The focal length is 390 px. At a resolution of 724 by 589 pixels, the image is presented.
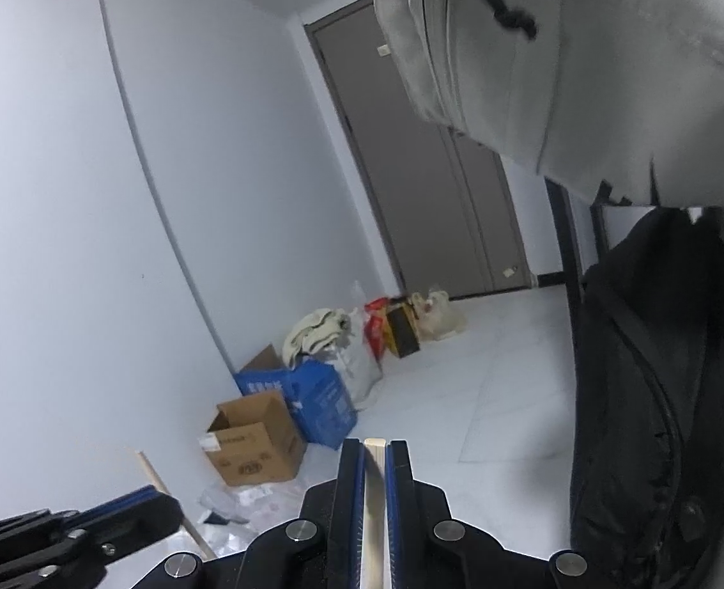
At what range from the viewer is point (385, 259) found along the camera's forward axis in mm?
2537

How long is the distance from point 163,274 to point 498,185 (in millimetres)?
1784

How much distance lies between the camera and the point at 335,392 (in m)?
1.405

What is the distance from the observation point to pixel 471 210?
7.330ft

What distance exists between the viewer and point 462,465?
107.8 cm

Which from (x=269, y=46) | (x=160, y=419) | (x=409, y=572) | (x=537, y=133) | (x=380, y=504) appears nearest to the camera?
(x=409, y=572)

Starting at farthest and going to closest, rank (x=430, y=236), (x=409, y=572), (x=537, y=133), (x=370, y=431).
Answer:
(x=430, y=236) → (x=370, y=431) → (x=537, y=133) → (x=409, y=572)

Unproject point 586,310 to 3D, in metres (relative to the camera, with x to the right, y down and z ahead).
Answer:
(0.215, 0.009, 0.333)

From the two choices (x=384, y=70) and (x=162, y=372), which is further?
(x=384, y=70)

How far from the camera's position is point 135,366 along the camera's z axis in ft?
3.335

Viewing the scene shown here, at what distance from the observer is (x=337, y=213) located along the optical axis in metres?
2.252

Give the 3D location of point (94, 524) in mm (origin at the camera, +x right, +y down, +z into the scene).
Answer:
(-108, 85, 108)

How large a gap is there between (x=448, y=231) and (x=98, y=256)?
75.23 inches

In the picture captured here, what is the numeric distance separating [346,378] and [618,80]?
57.47 inches

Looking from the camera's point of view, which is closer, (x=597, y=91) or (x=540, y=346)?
(x=597, y=91)

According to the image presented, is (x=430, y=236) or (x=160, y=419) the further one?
(x=430, y=236)

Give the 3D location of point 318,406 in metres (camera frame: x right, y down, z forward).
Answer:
(-0.153, 0.385, 1.318)

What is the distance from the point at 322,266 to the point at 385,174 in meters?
0.773

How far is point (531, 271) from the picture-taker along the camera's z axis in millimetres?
2222

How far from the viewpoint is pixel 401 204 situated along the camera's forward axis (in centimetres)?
239.7

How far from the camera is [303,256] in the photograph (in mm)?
1890

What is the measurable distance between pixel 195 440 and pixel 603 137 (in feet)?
4.271

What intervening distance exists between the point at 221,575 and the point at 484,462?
1.157 metres
